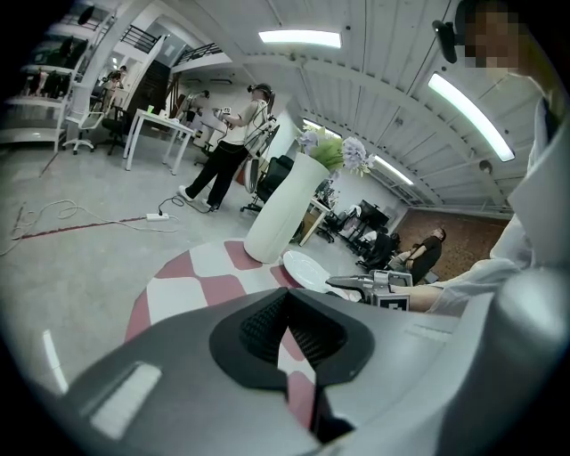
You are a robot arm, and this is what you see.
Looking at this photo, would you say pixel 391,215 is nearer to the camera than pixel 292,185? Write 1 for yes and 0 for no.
0

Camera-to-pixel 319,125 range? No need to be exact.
3.1 metres

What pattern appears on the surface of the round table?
A pink and white checkered pattern

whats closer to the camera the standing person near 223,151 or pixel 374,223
the standing person near 223,151

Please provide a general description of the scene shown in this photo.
The photo shows a spacious indoor workspace viewed through a wide-angle lens, with a gripper in the foreground. A round table bearing a vase of flowers and a plate stands just beyond the gripper. Several people, desks and office chairs are visible around the room.

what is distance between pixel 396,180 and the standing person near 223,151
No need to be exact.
4.9 metres

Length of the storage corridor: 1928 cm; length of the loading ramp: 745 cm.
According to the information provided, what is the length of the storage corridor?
1928 cm

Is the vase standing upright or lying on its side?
The vase is standing upright.

